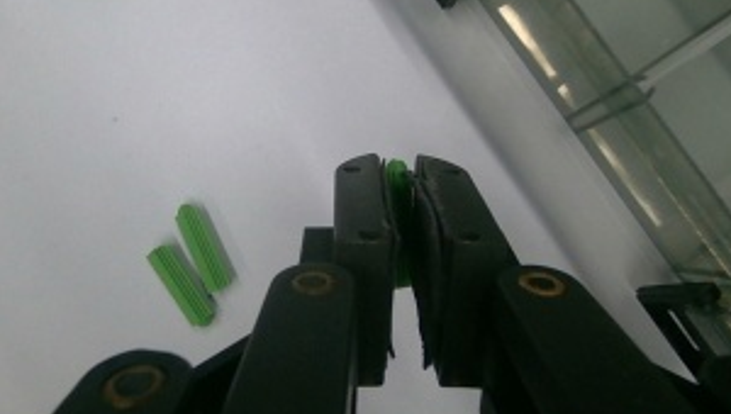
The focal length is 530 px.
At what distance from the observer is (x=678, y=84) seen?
145 mm

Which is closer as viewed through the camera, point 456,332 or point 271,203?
point 456,332

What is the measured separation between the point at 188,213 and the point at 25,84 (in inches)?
2.54

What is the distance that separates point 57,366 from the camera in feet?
0.489

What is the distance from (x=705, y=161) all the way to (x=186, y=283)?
146 mm

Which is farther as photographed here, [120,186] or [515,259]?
[120,186]

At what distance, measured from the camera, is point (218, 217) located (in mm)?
149

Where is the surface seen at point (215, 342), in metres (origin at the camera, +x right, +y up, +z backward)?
(-0.042, -0.038, -0.148)

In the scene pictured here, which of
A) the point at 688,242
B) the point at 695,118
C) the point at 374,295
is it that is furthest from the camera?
the point at 695,118

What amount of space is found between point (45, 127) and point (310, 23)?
83 millimetres

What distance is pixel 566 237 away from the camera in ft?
0.481

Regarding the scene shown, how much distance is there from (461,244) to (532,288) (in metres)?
0.011

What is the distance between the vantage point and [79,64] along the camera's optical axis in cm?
15.2

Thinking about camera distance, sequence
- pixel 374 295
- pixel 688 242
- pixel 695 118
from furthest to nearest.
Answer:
pixel 695 118 → pixel 688 242 → pixel 374 295

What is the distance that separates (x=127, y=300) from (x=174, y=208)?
29 mm

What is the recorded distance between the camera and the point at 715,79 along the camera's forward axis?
145 millimetres

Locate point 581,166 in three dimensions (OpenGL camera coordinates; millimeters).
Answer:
(59, 11, -147)

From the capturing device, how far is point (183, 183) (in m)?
0.150

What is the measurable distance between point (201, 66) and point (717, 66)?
145 mm

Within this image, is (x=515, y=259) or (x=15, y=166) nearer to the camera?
(x=515, y=259)

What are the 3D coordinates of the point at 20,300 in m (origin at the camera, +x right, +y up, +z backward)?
(-0.099, -0.027, -0.150)

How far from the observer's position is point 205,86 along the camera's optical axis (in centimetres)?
15.0

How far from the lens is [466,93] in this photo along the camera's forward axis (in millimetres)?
149
